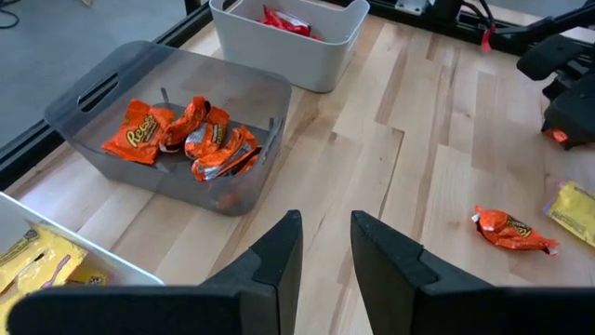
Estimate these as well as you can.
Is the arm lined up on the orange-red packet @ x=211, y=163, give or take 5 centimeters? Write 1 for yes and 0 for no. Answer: 0
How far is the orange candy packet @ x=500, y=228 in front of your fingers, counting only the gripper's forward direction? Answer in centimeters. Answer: 16.7 centimeters or so.
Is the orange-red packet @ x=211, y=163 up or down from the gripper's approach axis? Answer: For pointing at the orange-red packet @ x=211, y=163, the required vertical shift in the gripper frame is down.
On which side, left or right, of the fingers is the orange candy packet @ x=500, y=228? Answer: Easy: right.
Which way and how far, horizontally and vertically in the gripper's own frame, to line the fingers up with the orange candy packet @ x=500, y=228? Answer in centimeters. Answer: The gripper should go 19.1 centimeters right and 10.2 centimeters down.
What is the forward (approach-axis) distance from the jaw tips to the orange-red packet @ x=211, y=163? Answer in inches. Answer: 7.7 inches forward.
